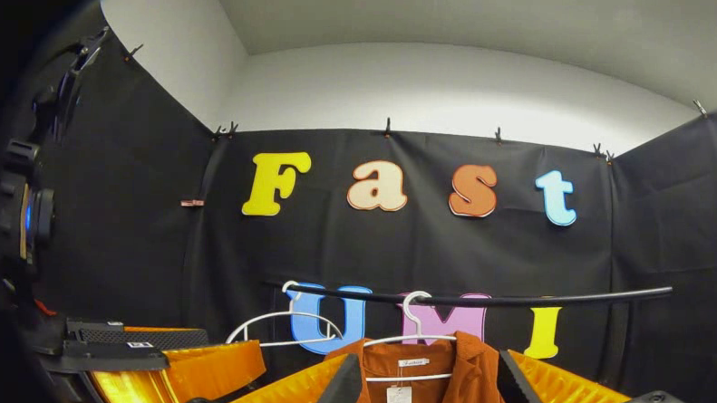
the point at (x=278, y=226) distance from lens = 1.108m
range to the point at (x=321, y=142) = 1.243m
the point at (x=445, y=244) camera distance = 1.013m
